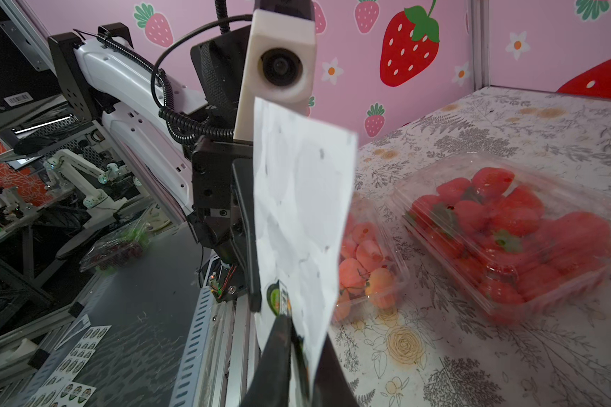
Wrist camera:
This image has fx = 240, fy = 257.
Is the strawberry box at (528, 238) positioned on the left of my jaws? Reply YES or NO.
NO.
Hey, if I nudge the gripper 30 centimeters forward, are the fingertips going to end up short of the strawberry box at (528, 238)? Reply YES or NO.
NO.
